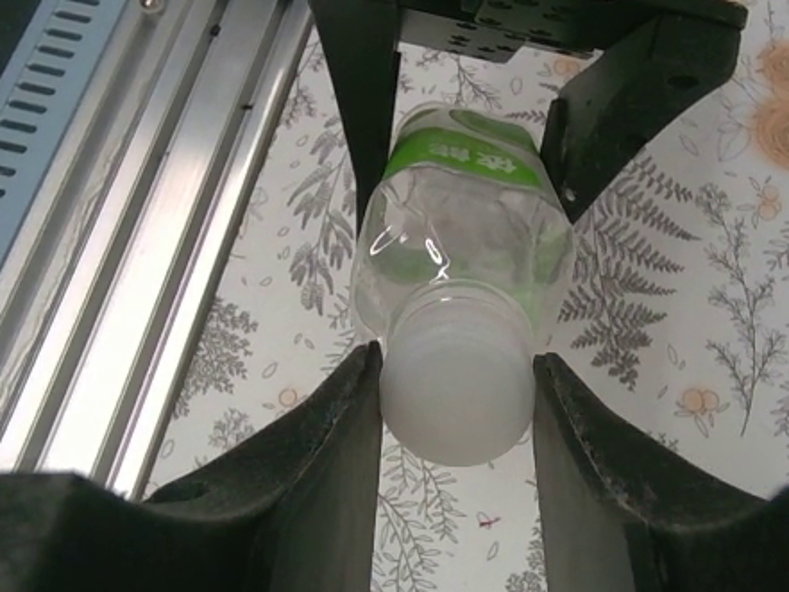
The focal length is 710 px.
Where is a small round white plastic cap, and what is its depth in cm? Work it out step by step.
Pixel: (458, 383)
Opposite edges: (458, 287), (458, 465)
Size in the image = 465 − 287 = 178 px
True size ≈ 3.7 cm
Distance = focal length × true size / size in the image = 710 × 3.7 / 178 = 14.8 cm
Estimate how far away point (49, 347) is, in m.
0.296
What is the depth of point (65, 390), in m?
0.292
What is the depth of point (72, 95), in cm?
33.6
